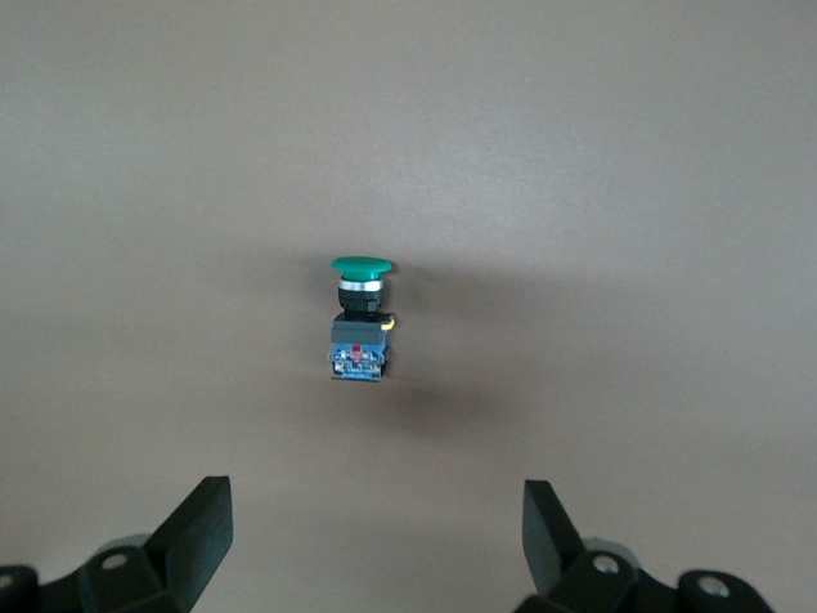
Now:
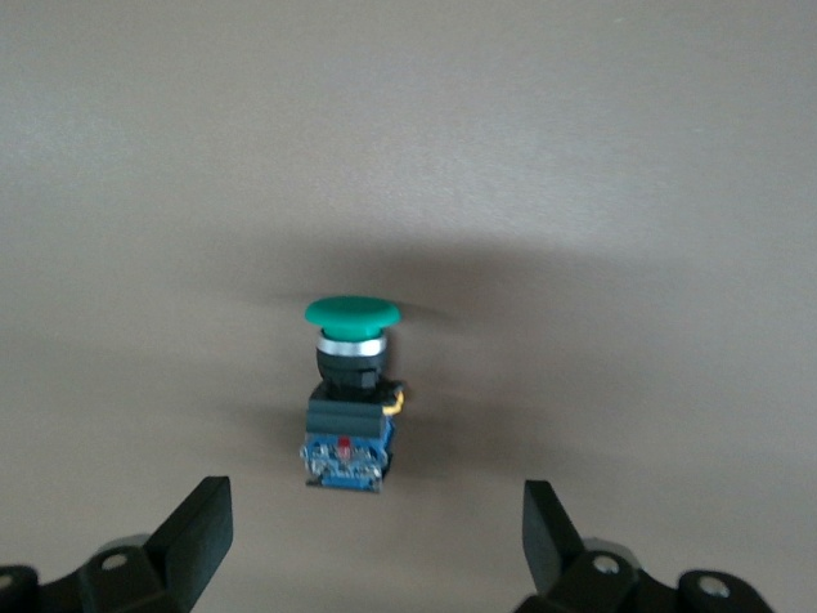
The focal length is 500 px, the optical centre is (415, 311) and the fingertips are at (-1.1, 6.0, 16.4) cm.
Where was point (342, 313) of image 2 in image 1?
[355, 263]
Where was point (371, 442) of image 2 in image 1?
[373, 348]
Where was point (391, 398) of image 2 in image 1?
[387, 320]
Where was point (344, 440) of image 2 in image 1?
[356, 346]
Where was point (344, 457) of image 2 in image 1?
[356, 358]
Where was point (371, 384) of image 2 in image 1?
[373, 309]
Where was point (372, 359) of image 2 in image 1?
[374, 294]
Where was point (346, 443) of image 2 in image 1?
[358, 349]
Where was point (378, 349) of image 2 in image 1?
[378, 287]
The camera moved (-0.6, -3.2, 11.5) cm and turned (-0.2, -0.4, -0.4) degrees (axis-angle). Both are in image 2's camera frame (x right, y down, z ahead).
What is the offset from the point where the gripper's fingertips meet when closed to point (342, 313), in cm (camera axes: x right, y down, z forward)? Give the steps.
In image 1: (355, 263)
Lens distortion: small
Without the rotation = (355, 263) rotated by (0.2, 0.4, 0.4) degrees = (359, 261)
Disparity in y = 261 - 313 = -52 px
Pixels from centre = 261 - 311 = -50 px
Depth = (focal length * move down - pixels from centre * move ahead) / disparity = (500 * (-3.2) - (-50) * 11.5) / (-52) = (-1600 - (-575)) / (-52) = -1025 / (-52) = 19.7 cm
Right of the camera = (x - centre x) * depth / focal length = (342 - 415) * 19.7 / 500 = -2.9 cm
Down from the camera = (y - centre y) * depth / focal length = (313 - 311) * 19.7 / 500 = 0.1 cm
Offset = (right, down, depth) - fingertips = (-2.9, 0.1, 19.7) - (-1.1, 6.0, 16.4) = (-1.8, -5.9, 3.3) cm
Between the fingers? no
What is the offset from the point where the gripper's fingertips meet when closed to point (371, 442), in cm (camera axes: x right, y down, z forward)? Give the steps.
In image 1: (373, 348)
Lens distortion: small
Without the rotation = (373, 348) rotated by (0.2, 0.4, 0.4) degrees = (376, 346)
Disparity in y = 346 - 442 = -96 px
Pixels from centre = 346 - 311 = 35 px
Depth = (focal length * move down - pixels from centre * move ahead) / disparity = (500 * (-3.2) - 35 * 11.5) / (-96) = (-1600 - 402.5) / (-96) = -2002.5 / (-96) = 20.9 cm
Right of the camera = (x - centre x) * depth / focal length = (371 - 415) * 20.9 / 500 = -1.8 cm
Down from the camera = (y - centre y) * depth / focal length = (442 - 311) * 20.9 / 500 = 5.5 cm
Offset = (right, down, depth) - fingertips = (-1.8, 5.5, 20.9) - (-1.1, 6.0, 16.4) = (-0.7, -0.5, 4.5) cm
Between the fingers? no
